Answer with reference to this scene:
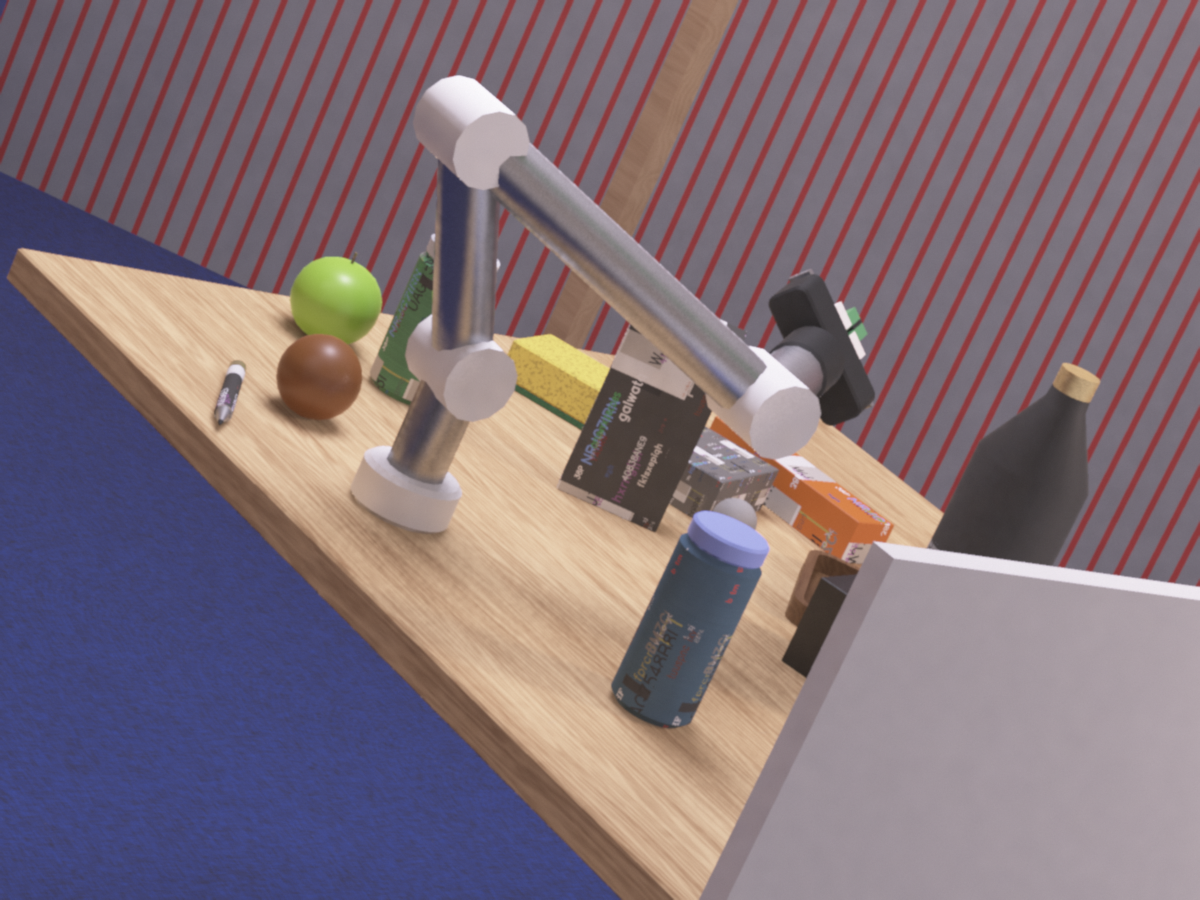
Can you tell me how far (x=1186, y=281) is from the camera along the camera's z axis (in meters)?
5.198

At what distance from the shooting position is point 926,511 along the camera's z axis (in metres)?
3.164

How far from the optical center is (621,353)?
8.979 feet

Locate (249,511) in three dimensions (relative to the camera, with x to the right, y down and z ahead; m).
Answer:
(-0.254, 0.045, 2.501)

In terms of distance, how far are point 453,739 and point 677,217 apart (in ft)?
4.600

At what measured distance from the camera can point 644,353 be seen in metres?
2.735

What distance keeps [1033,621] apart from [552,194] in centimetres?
51.8

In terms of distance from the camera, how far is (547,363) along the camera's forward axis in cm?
295.2

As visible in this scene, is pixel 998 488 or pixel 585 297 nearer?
pixel 998 488

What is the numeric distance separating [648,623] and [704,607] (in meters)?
0.046

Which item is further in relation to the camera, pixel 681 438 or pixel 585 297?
pixel 585 297

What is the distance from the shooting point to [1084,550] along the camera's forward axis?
5.324 meters

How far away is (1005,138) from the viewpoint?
518.6 centimetres

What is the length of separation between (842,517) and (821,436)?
0.346m

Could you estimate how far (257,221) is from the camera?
17.691ft

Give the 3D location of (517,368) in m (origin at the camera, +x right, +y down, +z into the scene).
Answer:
(-0.071, -0.070, 2.965)

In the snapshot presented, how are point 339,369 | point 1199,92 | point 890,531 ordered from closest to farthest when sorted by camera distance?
point 339,369 < point 890,531 < point 1199,92

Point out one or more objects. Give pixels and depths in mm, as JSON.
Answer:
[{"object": "jar", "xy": [690, 620], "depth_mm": 2357}, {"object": "marker", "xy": [230, 391], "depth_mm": 2612}]
